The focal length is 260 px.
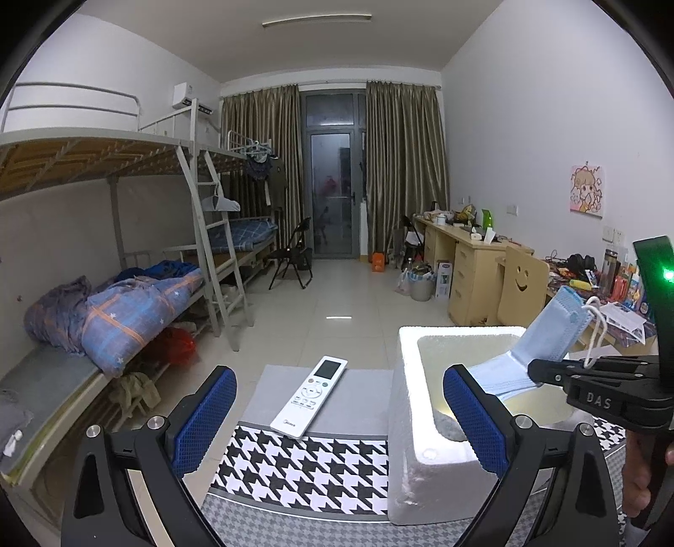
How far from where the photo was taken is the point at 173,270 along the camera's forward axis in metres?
1.467

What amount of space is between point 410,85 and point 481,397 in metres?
4.191

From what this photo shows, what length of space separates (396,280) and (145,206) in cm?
293.5

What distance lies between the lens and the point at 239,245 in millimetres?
2759

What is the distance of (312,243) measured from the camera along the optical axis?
3.930 m

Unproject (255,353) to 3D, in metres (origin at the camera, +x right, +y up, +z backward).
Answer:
(-0.594, -0.431, -1.749)

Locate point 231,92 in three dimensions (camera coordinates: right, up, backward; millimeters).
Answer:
(-1670, 3118, -2871)

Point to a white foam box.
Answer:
[406,425]

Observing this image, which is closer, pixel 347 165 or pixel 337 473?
pixel 337 473

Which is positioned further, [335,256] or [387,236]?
[335,256]

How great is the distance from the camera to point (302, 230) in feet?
8.672

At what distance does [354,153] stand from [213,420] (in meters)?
3.906

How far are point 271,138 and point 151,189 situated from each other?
74.51 inches

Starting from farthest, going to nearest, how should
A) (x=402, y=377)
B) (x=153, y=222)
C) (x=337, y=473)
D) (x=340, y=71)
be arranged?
(x=340, y=71) > (x=153, y=222) > (x=337, y=473) > (x=402, y=377)

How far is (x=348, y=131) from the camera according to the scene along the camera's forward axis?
3.262m

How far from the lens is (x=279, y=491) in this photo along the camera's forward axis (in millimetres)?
238

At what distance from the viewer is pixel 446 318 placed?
2.162m

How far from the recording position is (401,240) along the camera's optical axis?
10.606 ft

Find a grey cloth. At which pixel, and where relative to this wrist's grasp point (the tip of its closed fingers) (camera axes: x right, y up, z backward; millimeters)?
(448,428), offset (132, -128, -131)
